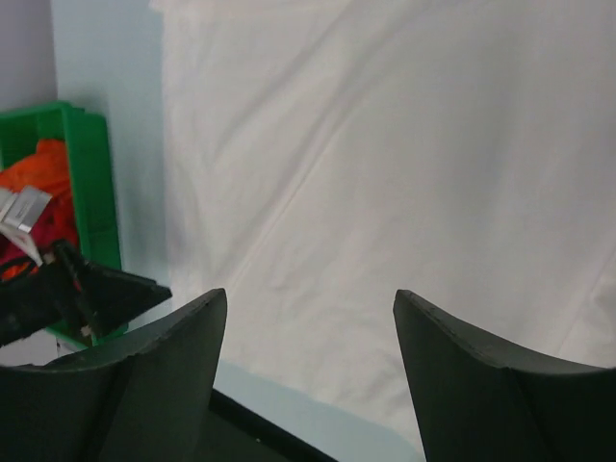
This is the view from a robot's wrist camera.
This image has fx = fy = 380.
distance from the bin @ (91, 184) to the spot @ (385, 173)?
43.1cm
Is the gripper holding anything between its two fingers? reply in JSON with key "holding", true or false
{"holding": false}
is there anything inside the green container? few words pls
Yes, red and orange items.
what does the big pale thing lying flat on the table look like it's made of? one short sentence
It looks like it's made of soft fabric.
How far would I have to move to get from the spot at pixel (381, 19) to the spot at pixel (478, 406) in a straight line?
32.9cm
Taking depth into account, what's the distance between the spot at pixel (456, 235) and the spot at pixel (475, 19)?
16.6cm
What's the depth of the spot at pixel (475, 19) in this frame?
27.9cm
